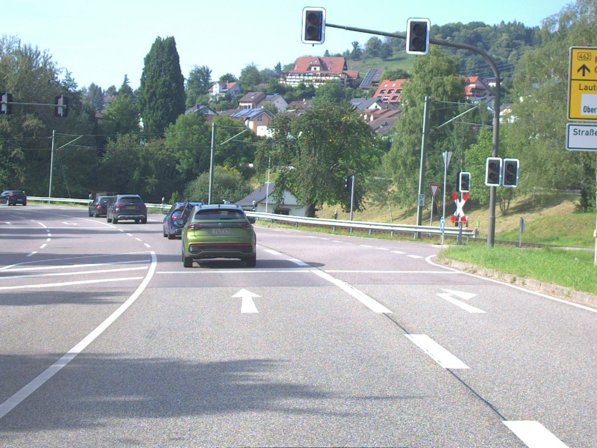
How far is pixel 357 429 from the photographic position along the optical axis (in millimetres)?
8613

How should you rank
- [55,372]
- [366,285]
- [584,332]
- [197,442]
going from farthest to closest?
[366,285]
[584,332]
[55,372]
[197,442]

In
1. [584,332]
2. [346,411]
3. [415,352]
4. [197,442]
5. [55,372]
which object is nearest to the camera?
[197,442]

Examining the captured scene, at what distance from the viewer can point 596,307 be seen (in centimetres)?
1893

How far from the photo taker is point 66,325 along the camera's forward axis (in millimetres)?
15730

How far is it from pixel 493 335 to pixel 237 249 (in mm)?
14674

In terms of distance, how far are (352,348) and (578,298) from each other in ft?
26.5

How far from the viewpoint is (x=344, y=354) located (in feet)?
42.2

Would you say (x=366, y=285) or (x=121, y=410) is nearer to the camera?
(x=121, y=410)

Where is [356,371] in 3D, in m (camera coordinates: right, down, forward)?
(0.53, 1.33, 11.59)

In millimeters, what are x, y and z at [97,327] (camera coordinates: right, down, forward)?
(-2400, 1231, 15318)

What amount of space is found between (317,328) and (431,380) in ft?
14.5

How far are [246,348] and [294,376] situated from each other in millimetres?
2133

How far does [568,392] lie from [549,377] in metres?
0.86

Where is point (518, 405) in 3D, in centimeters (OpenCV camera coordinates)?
(167, 137, 968)

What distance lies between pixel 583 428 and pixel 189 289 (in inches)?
546

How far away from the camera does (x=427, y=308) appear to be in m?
18.3

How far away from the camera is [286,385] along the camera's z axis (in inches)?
417

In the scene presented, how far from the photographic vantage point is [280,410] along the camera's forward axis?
369 inches

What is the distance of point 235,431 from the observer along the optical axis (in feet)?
27.9

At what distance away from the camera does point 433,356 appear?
12751mm

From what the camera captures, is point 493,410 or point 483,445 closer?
point 483,445

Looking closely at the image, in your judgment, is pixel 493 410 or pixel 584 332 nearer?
pixel 493 410
